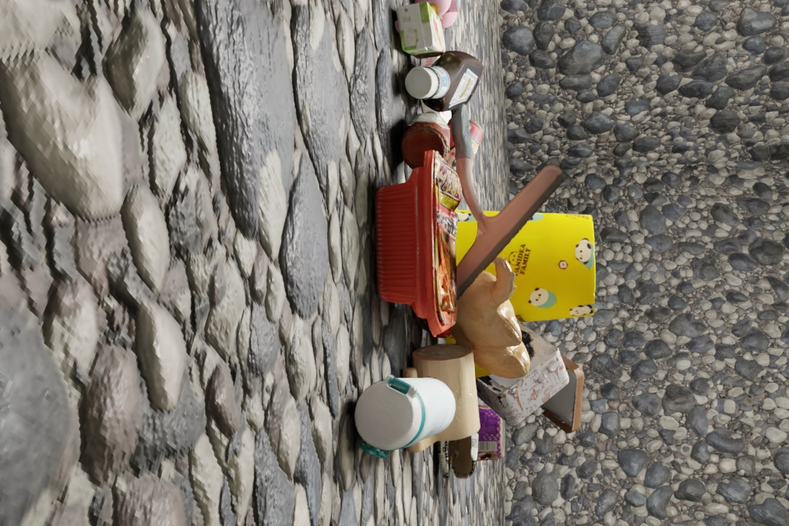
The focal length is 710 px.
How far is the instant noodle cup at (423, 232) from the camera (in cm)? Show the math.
Opposite edges: (438, 152), (431, 334)
Physical size across the view ≈ 19.5 cm
Size in pixels = √((438 - 431)² + (334 - 152)²) = 182 px
Depth = focal length · physical size / size in pixels = 710 · 19.5 / 182 = 76.1 cm
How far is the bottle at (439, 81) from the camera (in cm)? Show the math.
Opposite edges: (404, 79), (480, 79)
Physical size across the view ≈ 9.9 cm
Size in pixels = 480 - 404 = 76 px
Depth = focal length · physical size / size in pixels = 710 · 9.9 / 76 = 92.5 cm
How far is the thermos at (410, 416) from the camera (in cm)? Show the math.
Opposite edges: (354, 415), (454, 415)
Physical size across the view ≈ 10.0 cm
Size in pixels = 454 - 354 = 100 px
Depth = focal length · physical size / size in pixels = 710 · 10.0 / 100 = 71.0 cm
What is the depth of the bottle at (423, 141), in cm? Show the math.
Opposite edges: (421, 113), (421, 165)
Physical size across the view ≈ 6.7 cm
Size in pixels = 165 - 113 = 52 px
Depth = focal length · physical size / size in pixels = 710 · 6.7 / 52 = 91.5 cm
